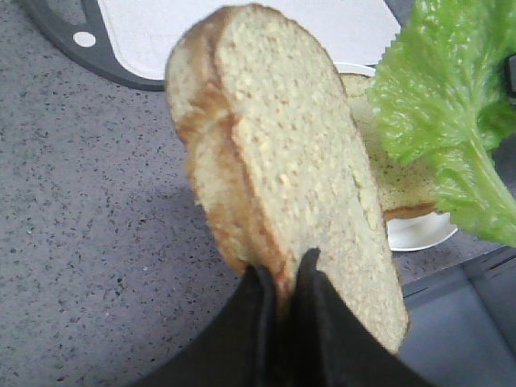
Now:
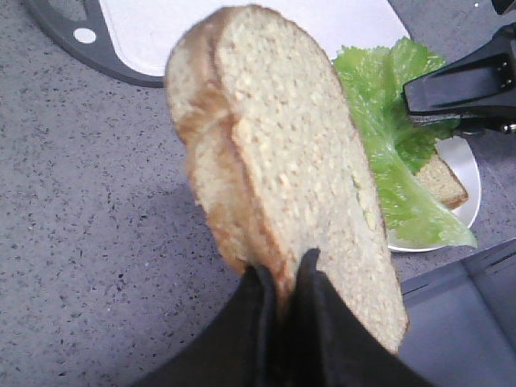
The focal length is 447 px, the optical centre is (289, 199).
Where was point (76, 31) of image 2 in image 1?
[75, 35]
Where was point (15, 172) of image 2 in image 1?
[14, 176]
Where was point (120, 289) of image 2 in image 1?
[118, 293]
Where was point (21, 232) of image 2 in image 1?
[20, 236]
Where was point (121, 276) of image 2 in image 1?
[119, 281]
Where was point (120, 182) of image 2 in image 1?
[119, 186]
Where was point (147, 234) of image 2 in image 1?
[146, 238]
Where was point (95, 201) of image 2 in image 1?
[94, 205]
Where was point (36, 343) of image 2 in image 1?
[34, 348]
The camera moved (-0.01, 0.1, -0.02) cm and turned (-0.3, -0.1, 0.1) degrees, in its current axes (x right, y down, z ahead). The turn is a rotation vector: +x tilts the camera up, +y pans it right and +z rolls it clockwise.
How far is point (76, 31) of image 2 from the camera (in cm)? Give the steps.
Same point in image 1: (75, 35)
Lens distortion: small
With the camera's turn undone = (75, 35) rotated by (0.3, 0.1, -0.1) degrees = (75, 33)
Parallax in y = 33 - 31 = 2 px, too small to triangulate
Depth ≈ 33.6 cm
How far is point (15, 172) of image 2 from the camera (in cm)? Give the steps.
Same point in image 1: (14, 176)
Lens distortion: small
With the camera's turn undone = (14, 176) rotated by (0.3, 0.1, -0.1) degrees = (15, 174)
Parallax in y = 174 - 172 = 2 px, too small to triangulate
Depth ≈ 27.8 cm
